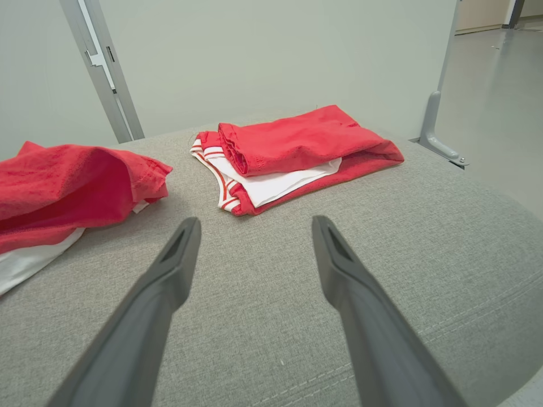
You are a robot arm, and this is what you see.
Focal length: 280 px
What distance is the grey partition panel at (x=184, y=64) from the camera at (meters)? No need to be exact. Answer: The depth is 0.73 meters.
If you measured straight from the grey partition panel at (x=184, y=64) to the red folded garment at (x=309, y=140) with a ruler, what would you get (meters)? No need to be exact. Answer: I get 0.55 meters.
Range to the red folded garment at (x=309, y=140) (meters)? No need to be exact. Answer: Its depth is about 0.33 meters.
